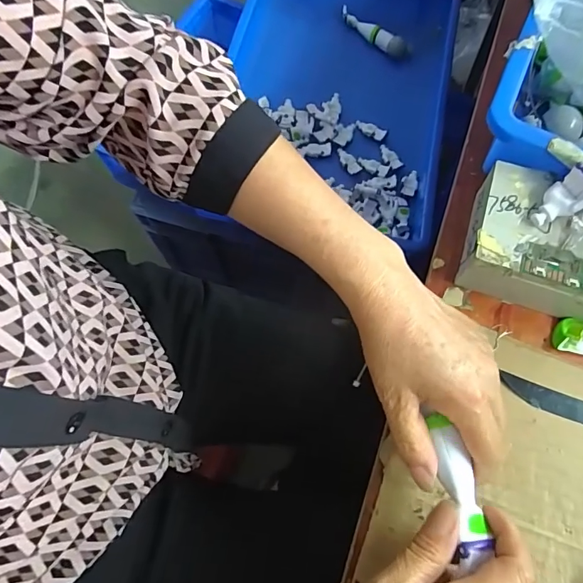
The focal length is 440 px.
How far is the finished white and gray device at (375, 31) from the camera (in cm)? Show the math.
Opposite edges: (342, 15), (408, 53)
Physical size ≈ 14.5 cm
Size in pixels = √((408 − 342)² + (53 − 15)²) = 76 px
Distance = focal length × physical size / size in pixels = 440 × 14.5 / 76 = 83.9 cm
